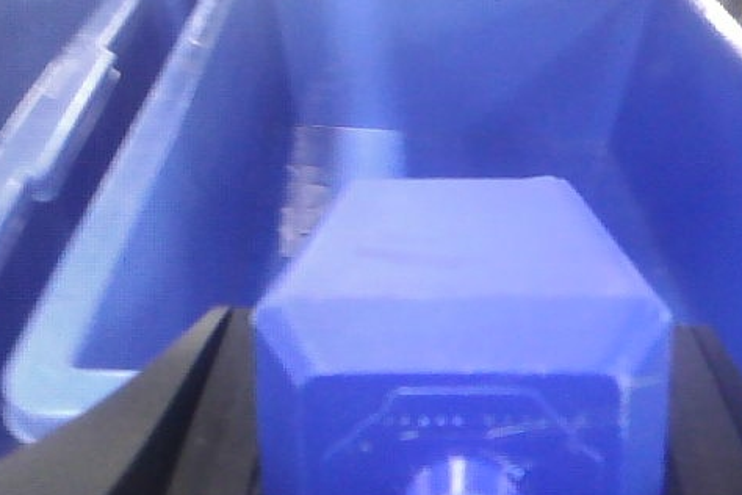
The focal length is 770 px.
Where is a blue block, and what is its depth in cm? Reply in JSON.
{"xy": [465, 343], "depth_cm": 7.8}
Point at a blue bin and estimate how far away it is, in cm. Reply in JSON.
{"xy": [343, 54], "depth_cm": 64.5}
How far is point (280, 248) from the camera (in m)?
0.551
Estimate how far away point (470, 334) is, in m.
0.079
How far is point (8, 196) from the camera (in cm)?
30.4
